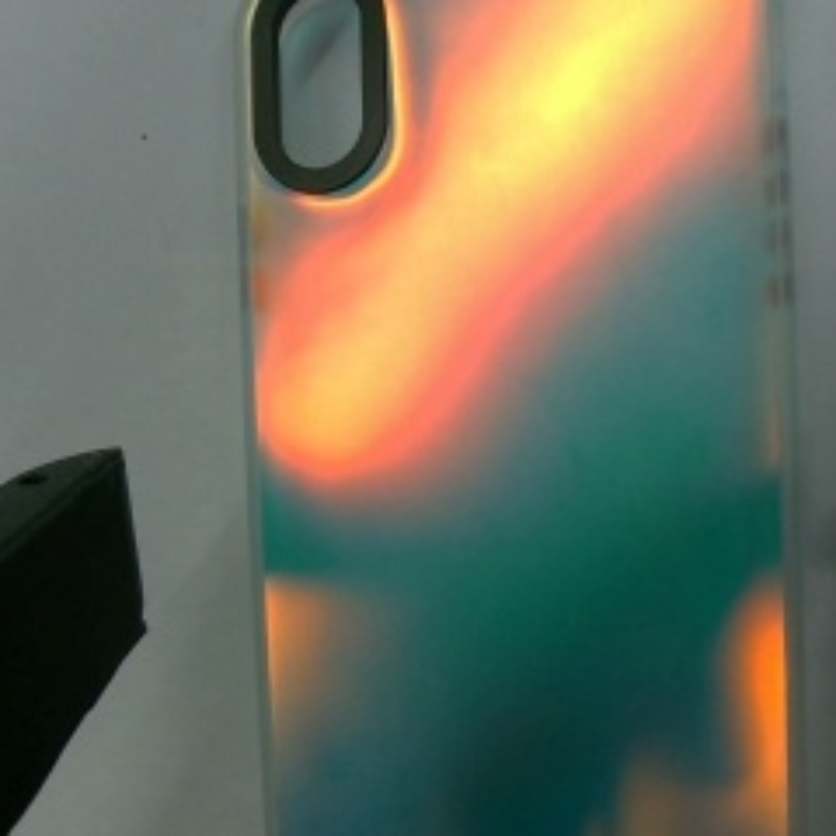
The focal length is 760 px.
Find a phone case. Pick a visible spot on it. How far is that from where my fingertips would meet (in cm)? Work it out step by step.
Where the fingertips would meet: at (503, 468), depth ~ 11.4 cm
Phone case: at (517, 231), depth ~ 10.9 cm
Forward = object depth - fingertip depth = 10.9 - 11.4 = -0.5 cm
Right of the fingertips ~ 0.2 cm
Down from the fingertips ~ -3.4 cm
Distance = sqrt(forward**2 + right**2 + down**2) = sqrt((-0.5)**2 + 0.2**2 + (-3.4)**2) = 3.4 cm
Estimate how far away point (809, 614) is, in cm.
10.3
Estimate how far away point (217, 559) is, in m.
0.12
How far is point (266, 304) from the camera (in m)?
0.12
